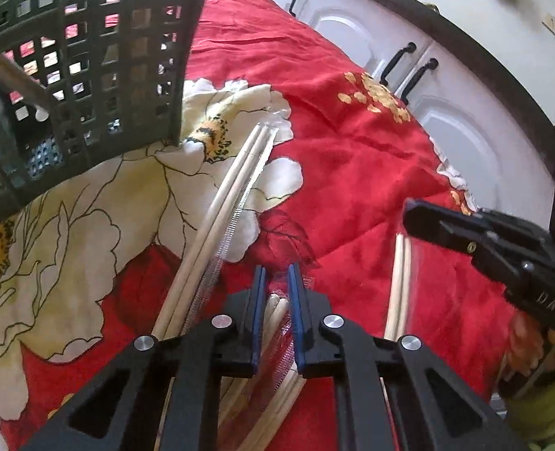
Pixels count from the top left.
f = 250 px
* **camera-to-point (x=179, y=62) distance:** 3.9 in
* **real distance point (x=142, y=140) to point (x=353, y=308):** 6.0 in
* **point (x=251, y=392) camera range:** 3.7 in
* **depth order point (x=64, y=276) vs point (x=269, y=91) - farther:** point (x=269, y=91)
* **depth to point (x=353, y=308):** 5.2 in
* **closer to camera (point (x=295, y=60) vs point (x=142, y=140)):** point (x=142, y=140)
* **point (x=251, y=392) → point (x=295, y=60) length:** 12.0 in
